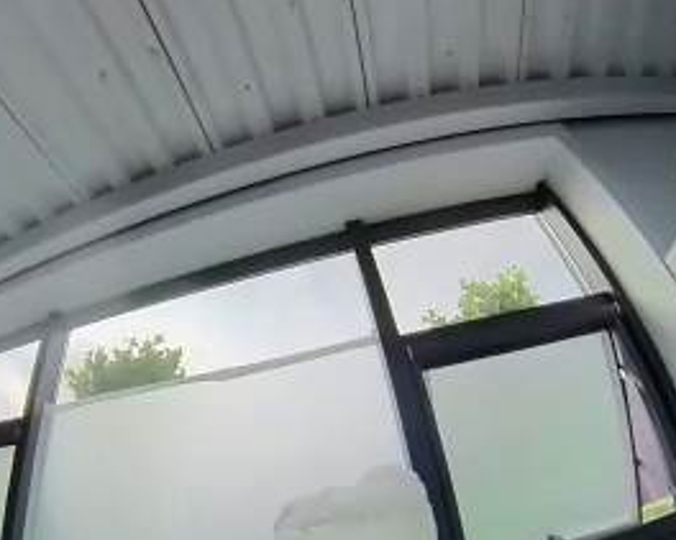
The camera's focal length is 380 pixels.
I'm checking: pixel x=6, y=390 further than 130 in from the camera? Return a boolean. False
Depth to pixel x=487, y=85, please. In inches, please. 68.9 in.
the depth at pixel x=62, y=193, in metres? 1.626 m.
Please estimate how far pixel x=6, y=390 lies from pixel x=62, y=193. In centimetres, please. 119.7 cm.
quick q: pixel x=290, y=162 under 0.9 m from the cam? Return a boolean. False
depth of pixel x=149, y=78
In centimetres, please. 140.2 cm.
